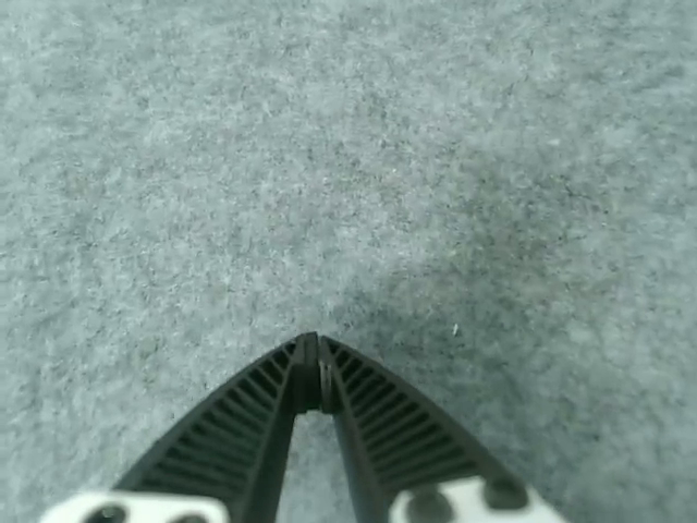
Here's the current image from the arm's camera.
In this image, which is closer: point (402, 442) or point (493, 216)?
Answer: Point (402, 442)
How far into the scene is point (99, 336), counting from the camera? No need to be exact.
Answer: Roughly 7 inches
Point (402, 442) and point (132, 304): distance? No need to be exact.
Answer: Roughly 5 inches
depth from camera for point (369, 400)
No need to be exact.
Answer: Roughly 4 inches
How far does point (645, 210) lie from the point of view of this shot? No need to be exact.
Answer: Roughly 7 inches
